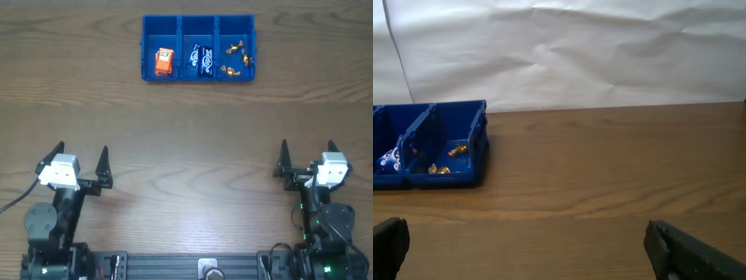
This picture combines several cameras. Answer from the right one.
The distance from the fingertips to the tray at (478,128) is 30.9 centimeters.
